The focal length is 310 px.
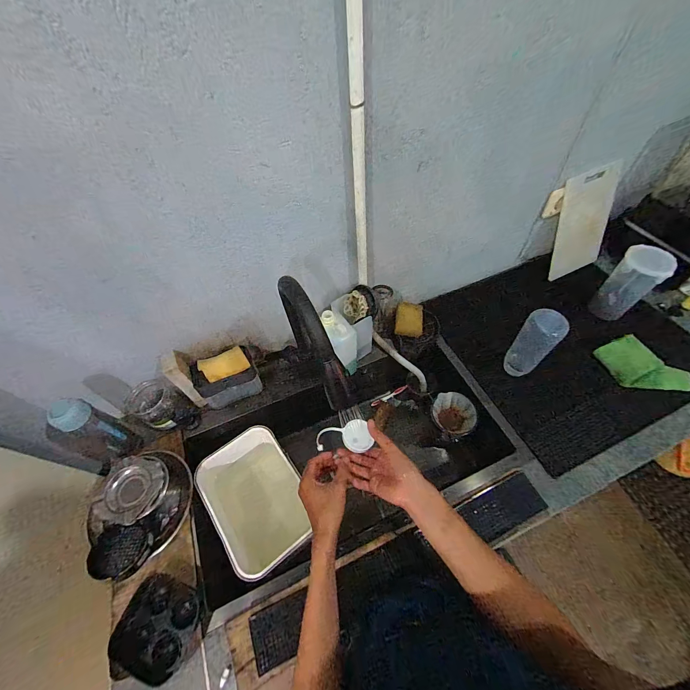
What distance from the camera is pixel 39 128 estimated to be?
14.52 inches

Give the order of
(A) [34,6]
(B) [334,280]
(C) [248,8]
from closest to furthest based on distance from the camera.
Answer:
1. (A) [34,6]
2. (C) [248,8]
3. (B) [334,280]

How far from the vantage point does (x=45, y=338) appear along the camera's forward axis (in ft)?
1.973

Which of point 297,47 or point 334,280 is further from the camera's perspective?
point 334,280

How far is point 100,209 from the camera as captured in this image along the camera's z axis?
455 mm

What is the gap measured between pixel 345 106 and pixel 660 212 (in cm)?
105.8

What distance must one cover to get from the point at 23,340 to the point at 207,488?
492 mm

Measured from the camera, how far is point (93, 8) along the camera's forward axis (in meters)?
0.318

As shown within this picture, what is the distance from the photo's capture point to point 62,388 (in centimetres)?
67.4

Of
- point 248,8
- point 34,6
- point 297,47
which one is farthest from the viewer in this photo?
point 297,47

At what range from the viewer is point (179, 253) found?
1.787 feet

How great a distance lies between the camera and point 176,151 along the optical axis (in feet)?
1.427

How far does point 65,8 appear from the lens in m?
0.311

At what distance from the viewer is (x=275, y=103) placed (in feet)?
1.453

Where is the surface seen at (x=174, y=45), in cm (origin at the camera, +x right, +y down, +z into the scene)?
(-19.5, -34.3, 35.9)

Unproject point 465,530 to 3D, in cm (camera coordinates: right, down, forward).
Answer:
(18.5, 28.4, 48.1)

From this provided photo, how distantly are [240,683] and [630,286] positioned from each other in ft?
3.961

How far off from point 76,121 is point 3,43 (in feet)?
0.243

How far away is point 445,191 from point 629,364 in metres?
0.634

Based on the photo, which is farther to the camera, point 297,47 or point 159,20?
point 297,47

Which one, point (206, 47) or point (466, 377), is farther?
point (466, 377)

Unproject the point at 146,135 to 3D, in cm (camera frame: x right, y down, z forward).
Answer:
(-25.9, -27.4, 41.0)

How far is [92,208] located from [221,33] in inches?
11.28
